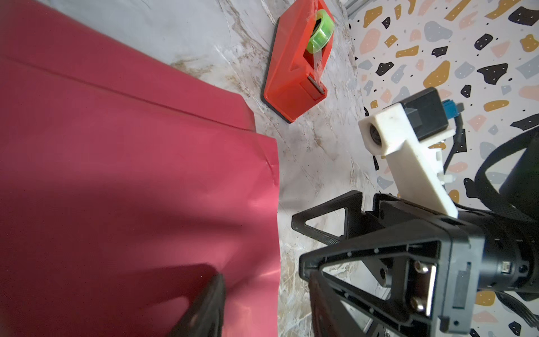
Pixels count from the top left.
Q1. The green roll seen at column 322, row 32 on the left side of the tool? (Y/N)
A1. N.

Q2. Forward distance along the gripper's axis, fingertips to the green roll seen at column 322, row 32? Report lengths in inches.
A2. Estimated 9 in.

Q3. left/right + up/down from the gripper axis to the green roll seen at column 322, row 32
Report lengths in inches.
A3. Move 3 in to the right and 5 in up.

